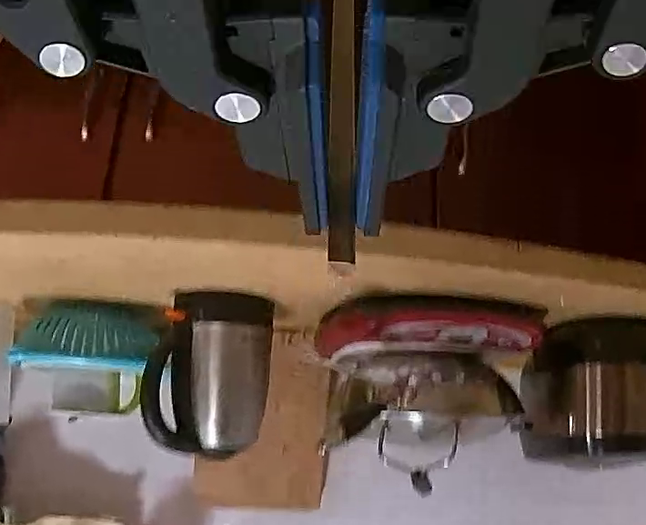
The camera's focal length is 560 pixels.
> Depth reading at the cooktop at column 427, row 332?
732 mm
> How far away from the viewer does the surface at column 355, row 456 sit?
1090 mm
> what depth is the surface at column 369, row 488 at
1078 mm
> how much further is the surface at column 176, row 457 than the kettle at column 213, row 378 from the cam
291 mm
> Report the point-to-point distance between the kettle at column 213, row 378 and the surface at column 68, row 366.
253 mm
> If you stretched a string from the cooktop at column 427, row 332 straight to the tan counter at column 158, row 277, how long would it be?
359 mm
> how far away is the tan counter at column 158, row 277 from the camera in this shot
705 mm
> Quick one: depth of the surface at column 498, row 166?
663 mm
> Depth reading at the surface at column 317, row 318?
923 mm
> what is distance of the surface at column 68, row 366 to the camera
797 mm
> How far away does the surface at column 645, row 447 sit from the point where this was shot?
715 mm
